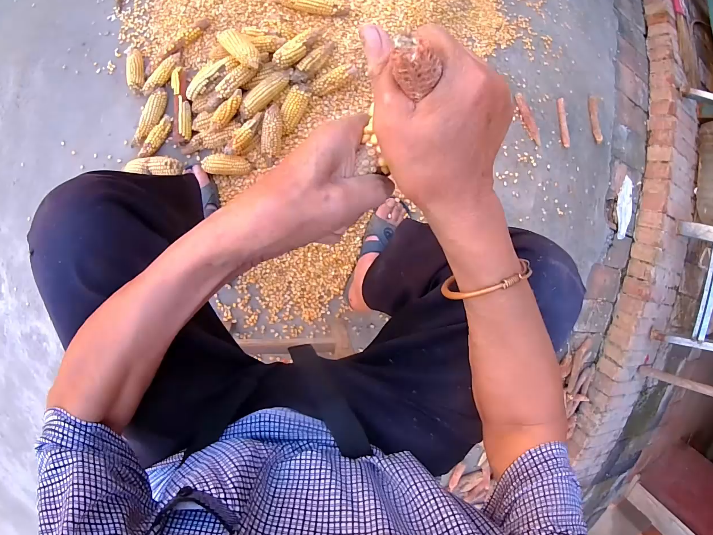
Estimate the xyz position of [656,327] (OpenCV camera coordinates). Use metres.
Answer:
(0.991, 0.194, 0.834)

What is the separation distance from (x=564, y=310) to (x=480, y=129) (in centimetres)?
20.7

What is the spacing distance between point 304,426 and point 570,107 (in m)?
0.952

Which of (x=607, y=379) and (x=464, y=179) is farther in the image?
(x=607, y=379)

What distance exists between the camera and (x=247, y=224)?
188mm

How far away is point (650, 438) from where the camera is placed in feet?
3.427

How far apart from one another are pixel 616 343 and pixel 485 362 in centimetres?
100.1

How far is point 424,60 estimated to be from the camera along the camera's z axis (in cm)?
14.9

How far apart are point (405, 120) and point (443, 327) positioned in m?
0.228

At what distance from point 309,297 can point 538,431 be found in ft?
1.860

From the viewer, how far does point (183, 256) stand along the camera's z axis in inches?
7.60

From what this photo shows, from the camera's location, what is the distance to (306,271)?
73.5cm

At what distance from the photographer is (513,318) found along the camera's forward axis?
0.234 meters

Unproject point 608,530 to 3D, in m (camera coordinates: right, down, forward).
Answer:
(1.229, 1.303, 1.014)

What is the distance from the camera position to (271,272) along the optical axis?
72.2cm

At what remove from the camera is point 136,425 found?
0.296 m

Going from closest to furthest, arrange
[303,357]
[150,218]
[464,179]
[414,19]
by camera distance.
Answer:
[464,179], [150,218], [303,357], [414,19]

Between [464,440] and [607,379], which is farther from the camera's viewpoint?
[607,379]

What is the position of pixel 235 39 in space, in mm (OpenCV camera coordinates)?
(-222, -406, 502)

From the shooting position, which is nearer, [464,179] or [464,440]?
[464,179]

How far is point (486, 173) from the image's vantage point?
0.202 m

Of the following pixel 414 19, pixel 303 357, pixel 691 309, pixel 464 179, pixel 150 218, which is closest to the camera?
pixel 464 179

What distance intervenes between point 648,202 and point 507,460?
1.031 metres
